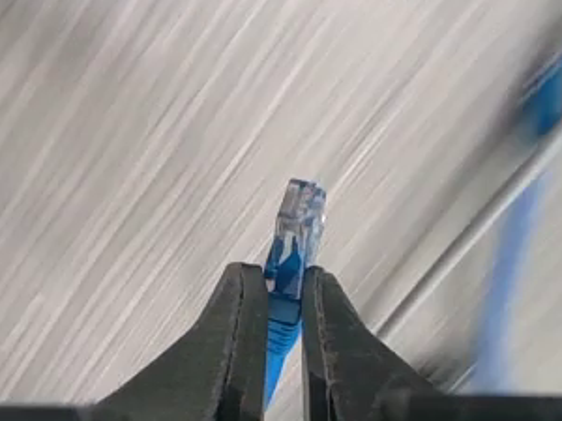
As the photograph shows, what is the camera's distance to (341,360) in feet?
0.31

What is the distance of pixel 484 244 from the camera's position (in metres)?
0.28

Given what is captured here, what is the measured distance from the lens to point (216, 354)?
0.315 ft

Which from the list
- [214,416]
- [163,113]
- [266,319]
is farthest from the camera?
[163,113]

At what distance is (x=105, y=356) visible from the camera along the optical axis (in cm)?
24.4

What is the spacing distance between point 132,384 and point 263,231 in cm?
15.4

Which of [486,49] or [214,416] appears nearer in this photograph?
[214,416]

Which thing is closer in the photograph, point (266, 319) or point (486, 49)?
point (266, 319)

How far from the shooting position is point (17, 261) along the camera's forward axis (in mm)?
218

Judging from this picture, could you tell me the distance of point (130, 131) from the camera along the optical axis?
20.9cm

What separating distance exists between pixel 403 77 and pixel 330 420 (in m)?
0.17

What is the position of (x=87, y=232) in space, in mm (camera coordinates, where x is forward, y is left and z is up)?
(221, 58, -7)

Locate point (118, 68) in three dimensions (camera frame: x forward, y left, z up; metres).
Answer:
(0.200, 0.044, 0.039)

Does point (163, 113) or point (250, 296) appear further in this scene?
point (163, 113)

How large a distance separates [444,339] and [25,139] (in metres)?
0.18

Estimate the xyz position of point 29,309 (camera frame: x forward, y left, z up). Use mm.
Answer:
(226, 77, -30)

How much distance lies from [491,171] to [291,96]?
0.275ft

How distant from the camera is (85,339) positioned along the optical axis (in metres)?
0.24

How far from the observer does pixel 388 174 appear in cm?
24.5

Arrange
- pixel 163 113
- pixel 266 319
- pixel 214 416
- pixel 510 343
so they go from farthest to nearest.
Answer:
pixel 510 343, pixel 163 113, pixel 266 319, pixel 214 416

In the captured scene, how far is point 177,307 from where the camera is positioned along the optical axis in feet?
0.80

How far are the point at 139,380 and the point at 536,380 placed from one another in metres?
0.28

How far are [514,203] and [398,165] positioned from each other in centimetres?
5.5
